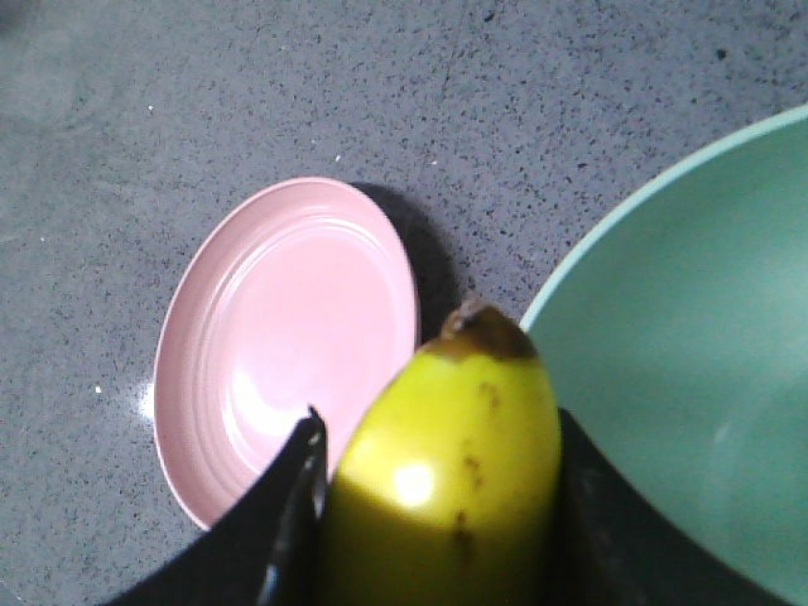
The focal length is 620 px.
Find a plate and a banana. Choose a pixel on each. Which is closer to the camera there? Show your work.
Plate: pixel (293, 314), depth ≈ 35.9 cm
Banana: pixel (438, 511), depth ≈ 7.9 cm
Compare the depths: 7.9 < 35.9
Answer: banana
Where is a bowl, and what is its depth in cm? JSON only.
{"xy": [665, 327], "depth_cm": 19.9}
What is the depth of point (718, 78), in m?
0.26
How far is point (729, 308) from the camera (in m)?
0.20
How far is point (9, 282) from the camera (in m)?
0.60
